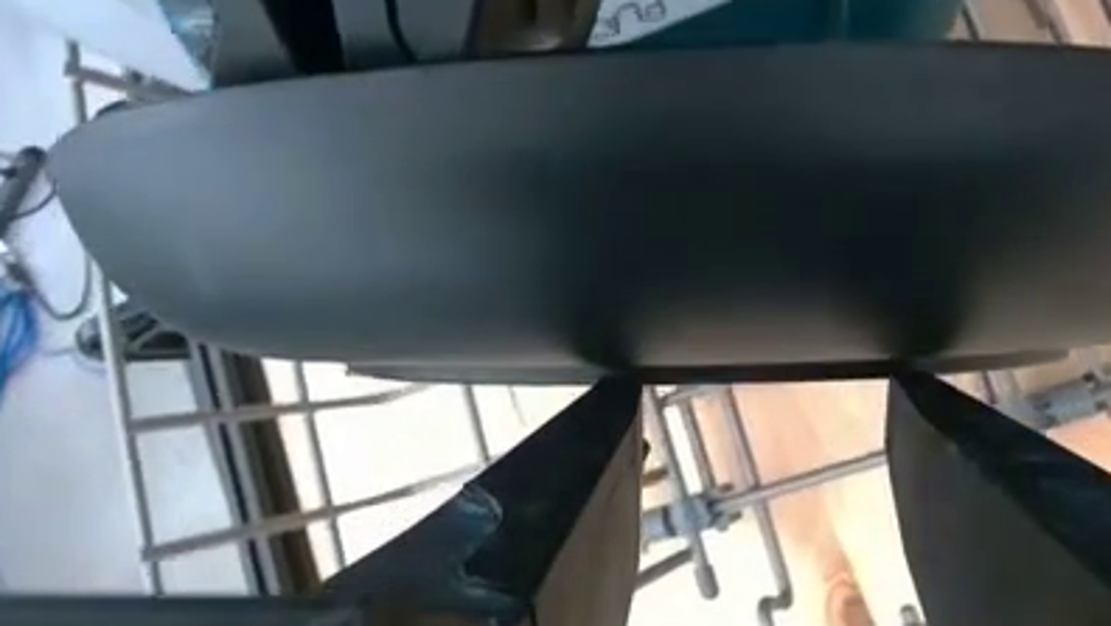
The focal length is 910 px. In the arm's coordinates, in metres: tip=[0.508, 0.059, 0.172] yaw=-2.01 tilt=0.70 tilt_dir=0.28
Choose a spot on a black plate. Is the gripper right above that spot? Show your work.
Black plate: at (688, 206)
Going straight down, the gripper lands at: (1030, 406)
Offset right in the image ≈ 0.009 m, after correcting for the viewing angle (in raw pixels, the point is left of the landing spot)
Offset up in the image ≈ 0.019 m
Image right, in the arm's axes = (cos(yaw), sin(yaw)) = (cos(-2.01), sin(-2.01)) = (-0.425, -0.905)
Image up, in the arm's axes = (-sin(yaw), cos(yaw)) = (0.905, -0.425)
Move = offset right × image right + offset up × image up = 0.009 × (-0.425, -0.905) + 0.019 × (0.905, -0.425) = (0.013, -0.016) m
Goal = tip + move = (0.508, 0.059) + (0.013, -0.016) = (0.521, 0.043) m
Distance to move = √(0.013² + (-0.016)²) = 0.021 m
Lined up (within 0.02 m)? 0.021 ≥ 0.02, so no
